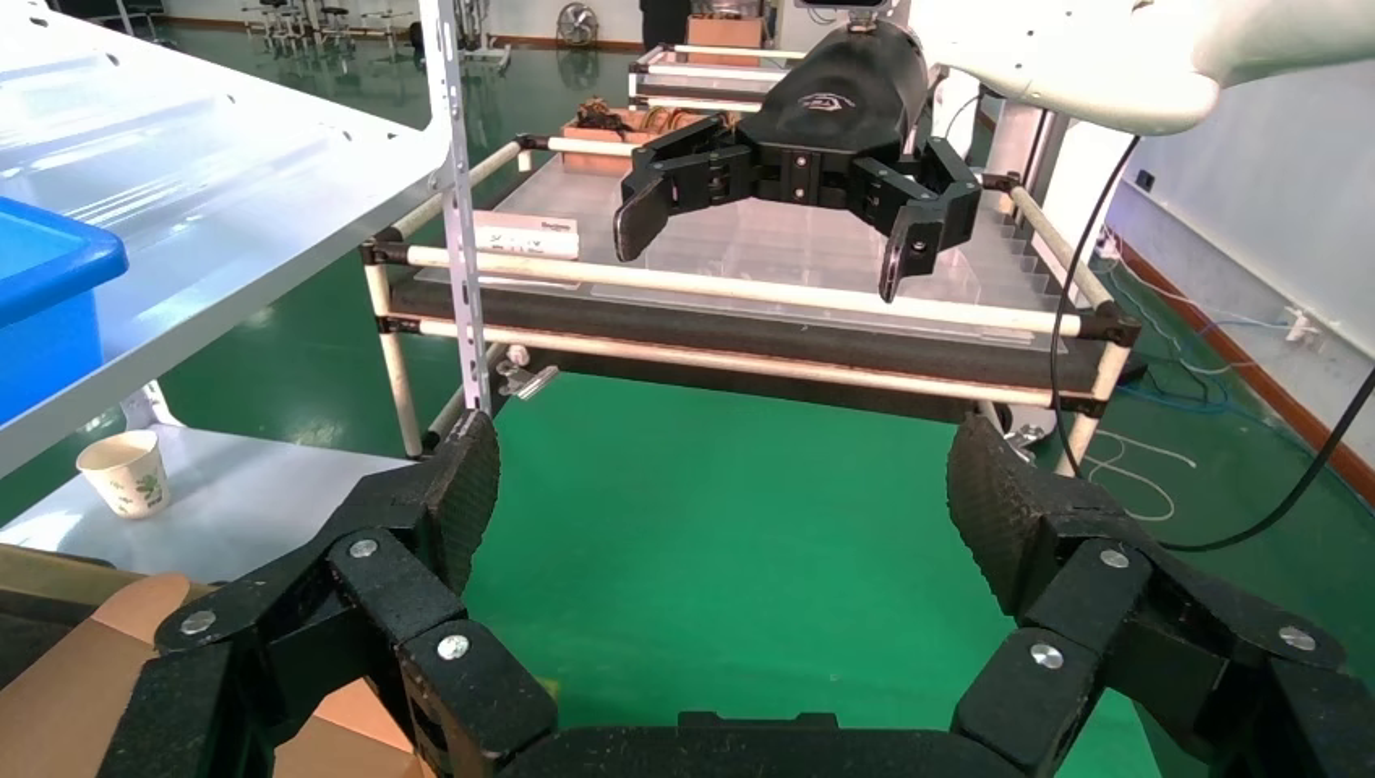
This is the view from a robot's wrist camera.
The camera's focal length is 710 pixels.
How much does the paper cup measure along its longest side?
About 9.0 cm

Find the depth of the paper cup.
About 72.9 cm

